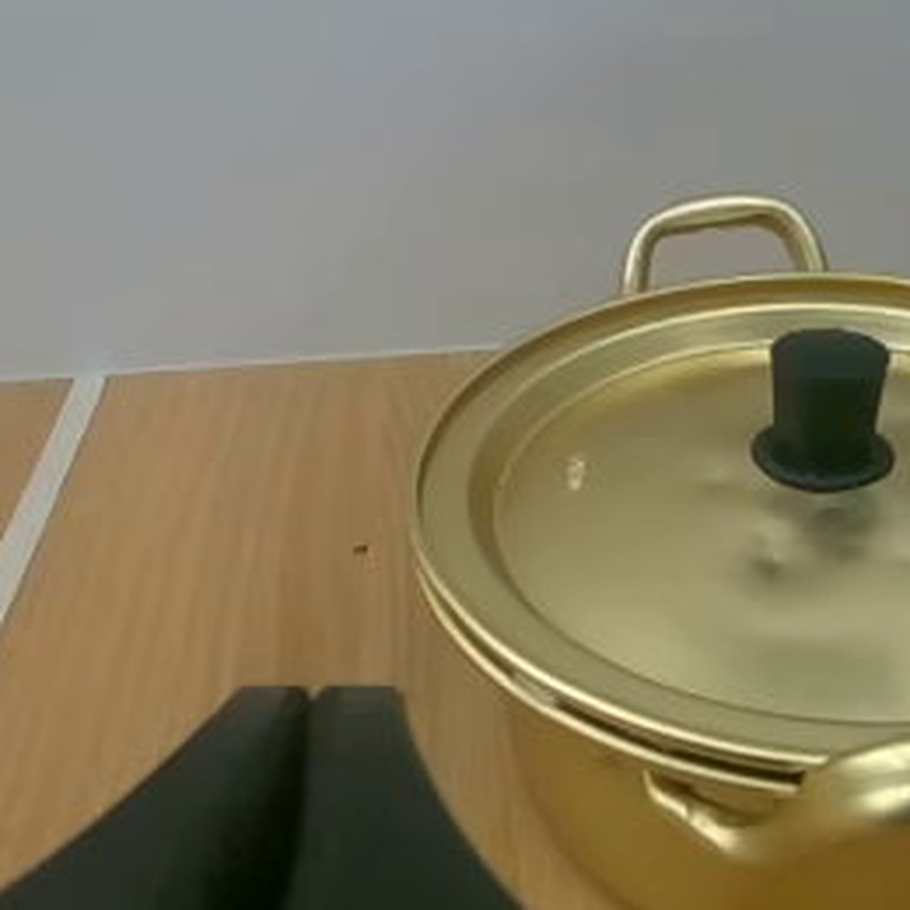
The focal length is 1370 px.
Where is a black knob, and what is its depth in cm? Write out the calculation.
Position in the image: (824, 442)
Edges: (824, 330), (824, 491)
Size in pixels = 491 − 330 = 161 px
Physical size ≈ 3.1 cm
Distance = focal length × physical size ÷ size in pixels = 1370 × 3.1 ÷ 161 = 26.4 cm
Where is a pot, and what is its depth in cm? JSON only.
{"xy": [852, 582], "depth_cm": 24.0}
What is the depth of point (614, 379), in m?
0.33
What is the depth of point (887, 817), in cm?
18.5
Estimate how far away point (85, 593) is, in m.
0.37
